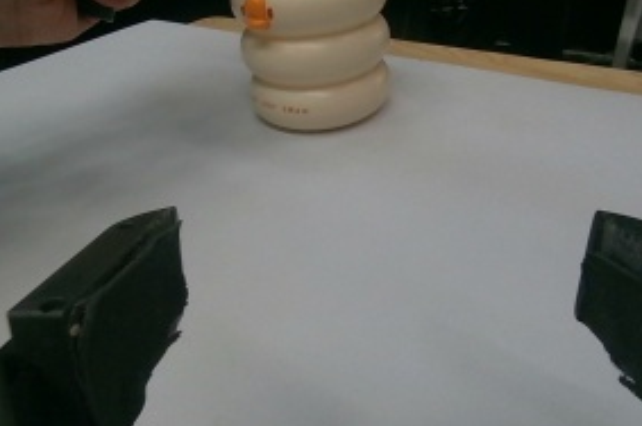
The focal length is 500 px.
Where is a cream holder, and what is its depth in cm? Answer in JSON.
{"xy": [316, 35], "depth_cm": 29.9}
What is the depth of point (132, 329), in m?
0.074
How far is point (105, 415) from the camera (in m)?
0.066
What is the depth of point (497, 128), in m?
0.321
